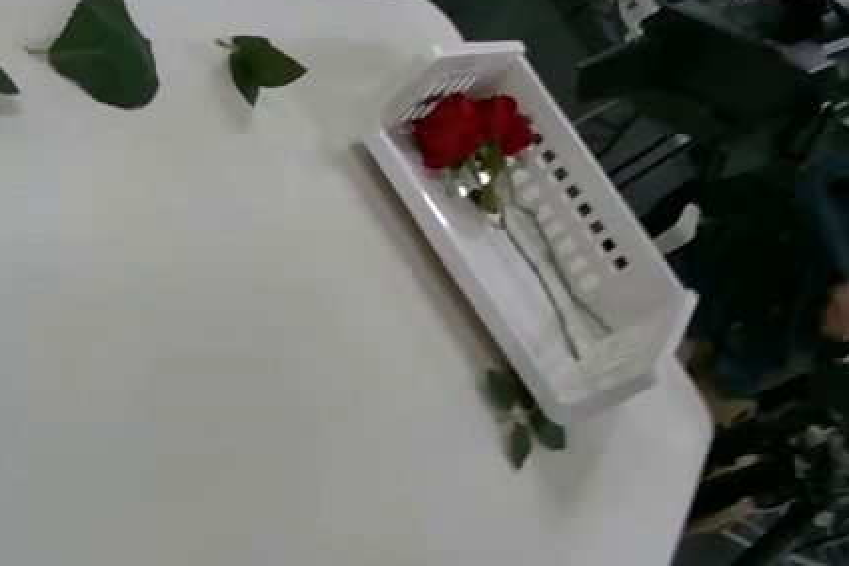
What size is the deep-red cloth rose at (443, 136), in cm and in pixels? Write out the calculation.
Real span ≈ 7.4 cm
Endpoints: (417, 149), (482, 117)
Apparent span = √((482 - 417)² + (149 - 117)²) = 72 px
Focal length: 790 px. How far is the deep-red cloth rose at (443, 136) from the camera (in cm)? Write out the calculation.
Distance from the camera = focal length × real span / apparent span = 790 × 7.4 / 72 = 81.2 cm
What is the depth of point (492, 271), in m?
0.814
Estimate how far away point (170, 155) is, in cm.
57.7
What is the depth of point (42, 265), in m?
0.450
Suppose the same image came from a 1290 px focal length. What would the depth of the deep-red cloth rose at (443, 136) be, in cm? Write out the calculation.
Distance from the camera = focal length × real span / apparent span = 1290 × 7.4 / 72 = 132.6 cm
